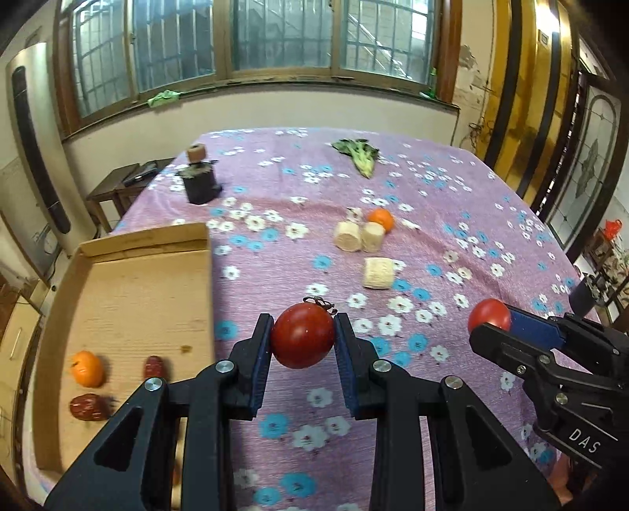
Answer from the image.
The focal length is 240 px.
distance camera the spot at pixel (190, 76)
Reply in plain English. From the viewpoint of this photo, the spot at pixel (190, 76) is 1.090 metres away.
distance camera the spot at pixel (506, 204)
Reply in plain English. From the viewpoint of this photo, the spot at pixel (506, 204) is 0.414 metres away.
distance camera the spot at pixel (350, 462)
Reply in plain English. From the viewpoint of this photo, the spot at pixel (350, 462) is 0.133 metres away.
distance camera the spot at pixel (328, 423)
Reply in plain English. From the viewpoint of this photo, the spot at pixel (328, 423) is 0.157 metres away.
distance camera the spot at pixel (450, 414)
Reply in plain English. From the viewpoint of this photo, the spot at pixel (450, 414) is 0.050 metres away.
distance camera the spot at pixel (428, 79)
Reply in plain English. From the viewpoint of this photo, the spot at pixel (428, 79) is 1.040 metres away.
